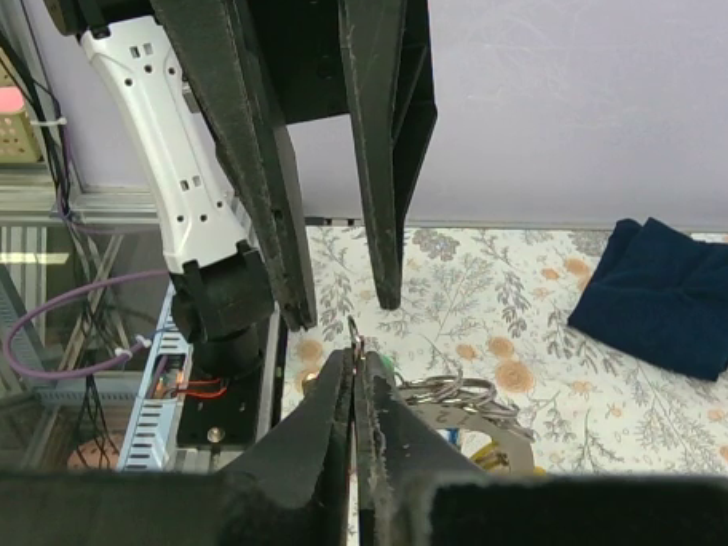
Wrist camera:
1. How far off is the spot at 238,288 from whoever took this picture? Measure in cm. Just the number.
52.5
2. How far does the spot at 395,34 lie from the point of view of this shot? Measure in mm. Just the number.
146
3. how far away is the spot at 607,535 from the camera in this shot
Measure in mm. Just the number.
32
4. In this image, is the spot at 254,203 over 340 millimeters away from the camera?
No.
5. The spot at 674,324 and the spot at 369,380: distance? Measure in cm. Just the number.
63.0
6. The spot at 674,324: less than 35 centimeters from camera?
No.
